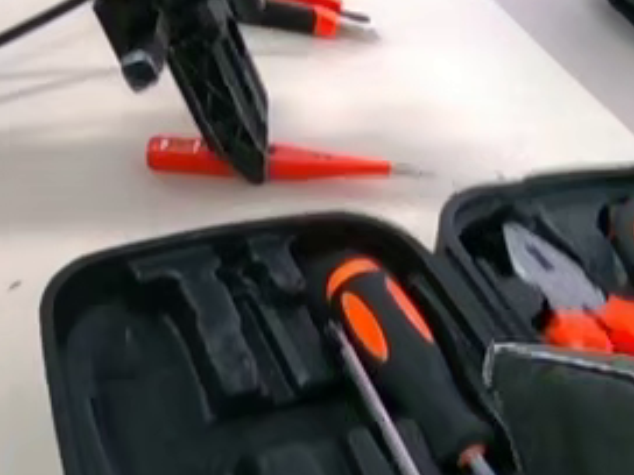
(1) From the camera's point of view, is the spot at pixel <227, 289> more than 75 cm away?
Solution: no
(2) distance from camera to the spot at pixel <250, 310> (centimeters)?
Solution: 32.3
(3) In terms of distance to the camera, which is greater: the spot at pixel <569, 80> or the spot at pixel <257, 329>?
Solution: spot at pixel <569, 80>
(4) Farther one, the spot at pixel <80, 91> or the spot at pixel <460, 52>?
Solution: spot at pixel <460, 52>
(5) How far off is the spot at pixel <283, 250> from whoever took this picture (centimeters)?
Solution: 33.5
